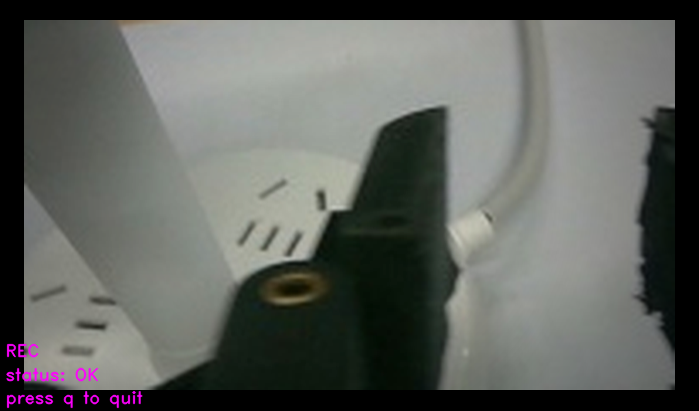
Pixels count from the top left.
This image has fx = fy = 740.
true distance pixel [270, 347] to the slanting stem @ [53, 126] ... 2.4 inches
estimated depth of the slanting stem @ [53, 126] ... 4.5 inches
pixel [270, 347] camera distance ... 2.7 inches
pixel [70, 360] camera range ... 6.9 inches
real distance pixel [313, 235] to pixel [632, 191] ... 3.8 inches
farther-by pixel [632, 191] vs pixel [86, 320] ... 1.2 inches
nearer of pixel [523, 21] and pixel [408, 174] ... pixel [408, 174]
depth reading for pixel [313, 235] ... 7.2 inches
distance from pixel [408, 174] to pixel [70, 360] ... 4.4 inches
